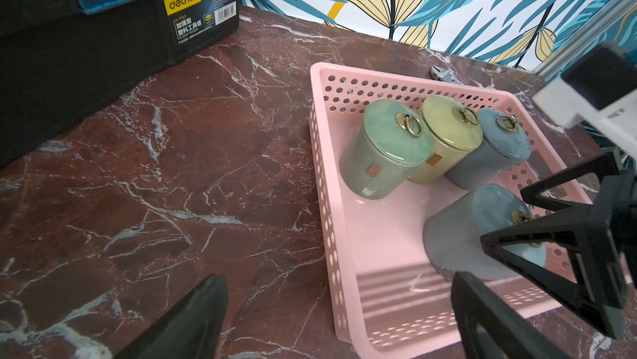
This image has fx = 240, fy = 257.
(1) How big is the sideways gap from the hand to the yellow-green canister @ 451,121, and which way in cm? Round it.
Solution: right 13
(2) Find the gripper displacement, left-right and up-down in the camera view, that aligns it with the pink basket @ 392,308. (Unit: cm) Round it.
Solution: right 5, down 15
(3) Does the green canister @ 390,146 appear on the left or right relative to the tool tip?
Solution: right
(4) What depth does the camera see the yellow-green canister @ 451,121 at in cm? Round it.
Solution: 27
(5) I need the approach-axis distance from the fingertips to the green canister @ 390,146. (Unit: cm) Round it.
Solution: 14
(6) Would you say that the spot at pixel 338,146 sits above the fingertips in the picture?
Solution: yes
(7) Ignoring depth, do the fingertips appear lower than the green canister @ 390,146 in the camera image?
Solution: yes
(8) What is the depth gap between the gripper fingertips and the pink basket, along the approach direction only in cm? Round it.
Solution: 8
